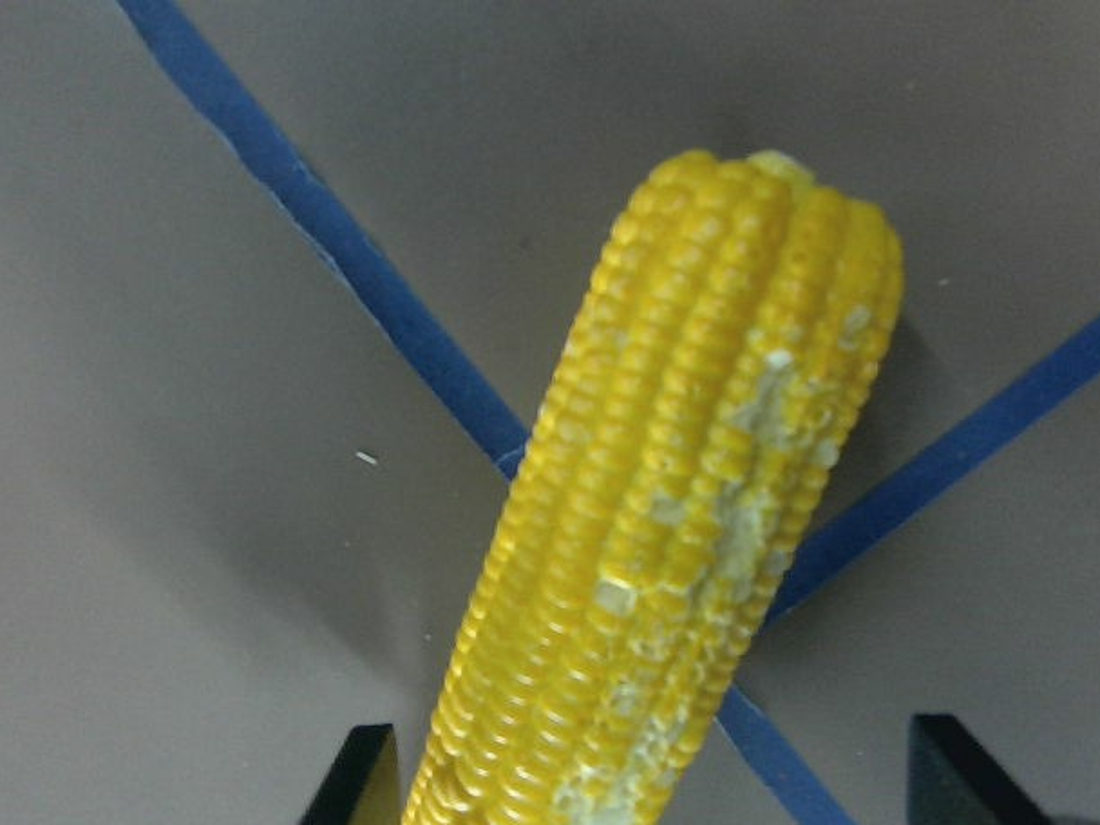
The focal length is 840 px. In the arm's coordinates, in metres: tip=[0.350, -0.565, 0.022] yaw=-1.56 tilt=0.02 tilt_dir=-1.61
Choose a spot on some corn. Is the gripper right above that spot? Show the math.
Corn: pixel (731, 333)
Where the gripper would land: (647, 738)
Gap right in the picture ≈ 0.013 m
Gap up in the picture ≈ 0.076 m
Picture right, in the arm's axes = (cos(yaw), sin(yaw)) = (cos(-1.56), sin(-1.56)) = (0.011, -1.000)
Picture up, in the arm's axes = (-sin(yaw), cos(yaw)) = (1.000, 0.011)
Move = gap right * picture right + gap up * picture up = 0.013 * (0.011, -1.000) + 0.076 * (1.000, 0.011) = (0.076, -0.012) m
Target = tip + move = (0.350, -0.565) + (0.076, -0.012) = (0.426, -0.577) m
Length of the move = sqrt(0.076^2 + (-0.012)^2) = 0.077 m
Lined up (within 0.02 m)? 0.077 >= 0.02, so no
